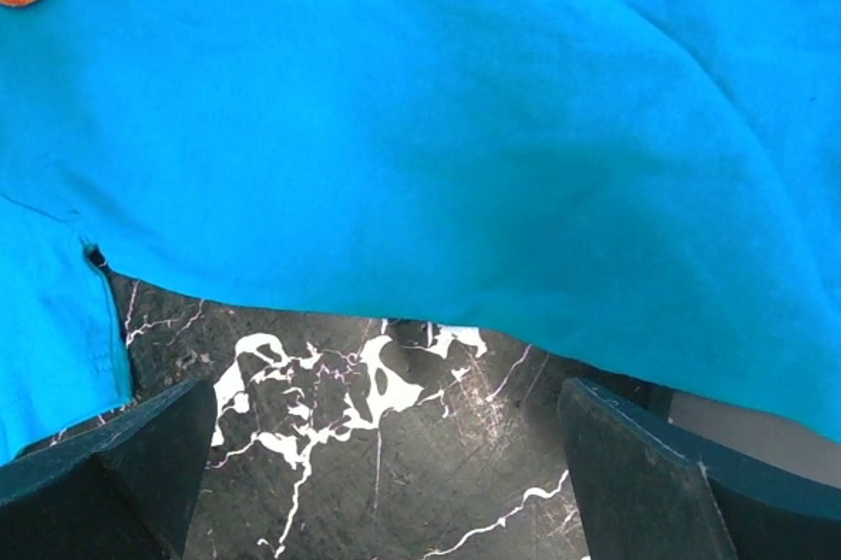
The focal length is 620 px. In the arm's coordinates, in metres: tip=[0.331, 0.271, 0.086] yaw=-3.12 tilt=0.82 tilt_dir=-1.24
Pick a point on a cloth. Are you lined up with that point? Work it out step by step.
Cloth: pixel (638, 164)
Going straight down, the gripper lands at: (428, 342)
Gap right in the image ≈ 0.065 m
Gap up in the image ≈ 0.057 m
Image right, in the arm's axes = (cos(yaw), sin(yaw)) = (cos(-3.12), sin(-3.12)) = (-1.000, -0.022)
Image up, in the arm's axes = (-sin(yaw), cos(yaw)) = (0.022, -1.000)
Move = gap right × image right + gap up × image up = 0.065 × (-1.000, -0.022) + 0.057 × (0.022, -1.000) = (-0.064, -0.058) m
Target = tip + move = (0.331, 0.271) + (-0.064, -0.058) = (0.267, 0.213) m
Distance to move = √((-0.064)² + (-0.058)²) = 0.086 m
Lined up (within 0.02 m)? 0.086 ≥ 0.02, so no
